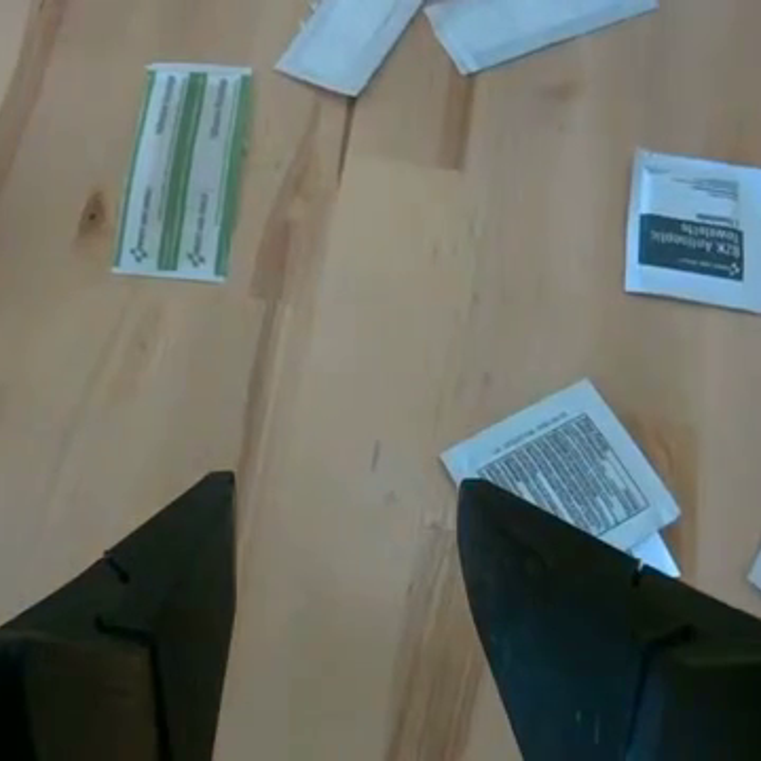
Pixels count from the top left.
Reading this photo right to left, which comes first, the greenish strip or the printed square packet at (567, 470)? Answer: the printed square packet
Of the two sideways gaps around the greenish strip, is the gap to the left border the larger one? Answer: no
Using screen coordinates where y increases downward, is the dy needed to move a cursor from the greenish strip to the printed square packet at (567, 470) negative or positive? Answer: positive
